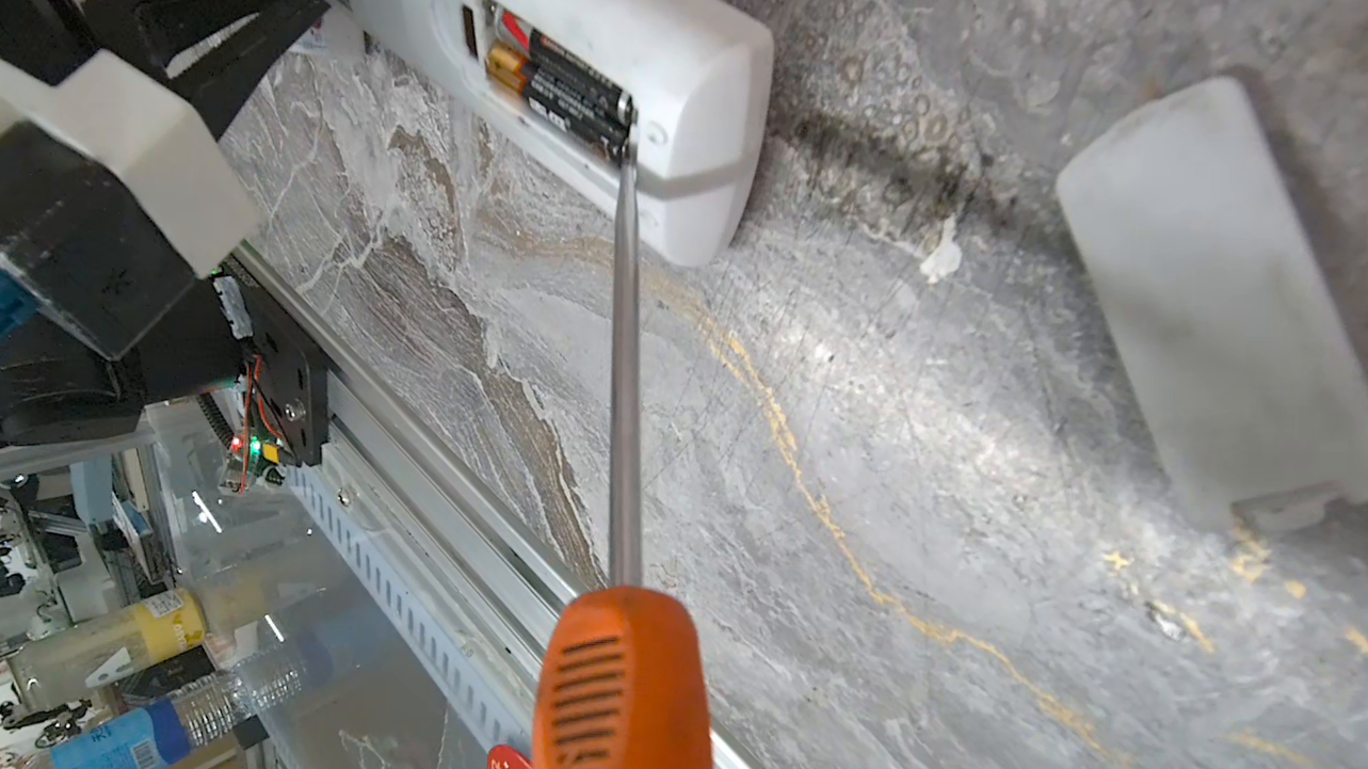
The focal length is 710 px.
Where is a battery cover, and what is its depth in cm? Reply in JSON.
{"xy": [1226, 303], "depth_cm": 10.4}
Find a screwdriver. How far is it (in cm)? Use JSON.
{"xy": [622, 746], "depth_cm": 7.7}
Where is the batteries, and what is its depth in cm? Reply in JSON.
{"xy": [560, 93], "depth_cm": 15.4}
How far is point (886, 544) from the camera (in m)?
0.164
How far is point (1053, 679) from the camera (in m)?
0.145
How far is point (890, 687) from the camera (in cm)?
17.5
